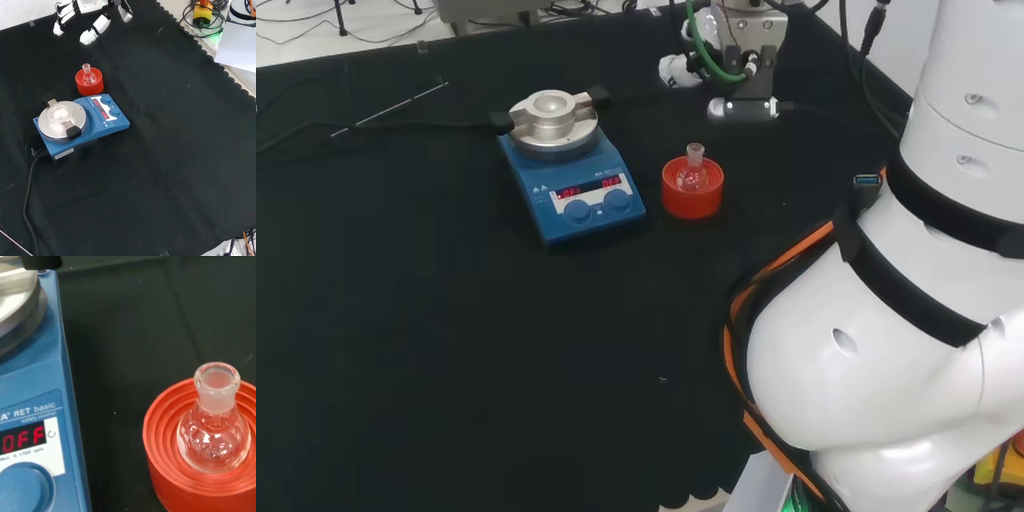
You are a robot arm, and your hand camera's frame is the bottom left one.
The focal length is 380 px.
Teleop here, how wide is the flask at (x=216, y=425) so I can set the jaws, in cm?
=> Roughly 4.0 centimeters.
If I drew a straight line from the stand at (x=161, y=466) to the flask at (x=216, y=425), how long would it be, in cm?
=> It comes to 4.2 centimeters.
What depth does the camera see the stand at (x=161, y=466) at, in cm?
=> It's 23.3 centimeters away.
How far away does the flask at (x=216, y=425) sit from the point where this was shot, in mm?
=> It's roughly 230 millimeters from the lens.
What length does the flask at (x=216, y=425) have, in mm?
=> Roughly 71 millimeters.
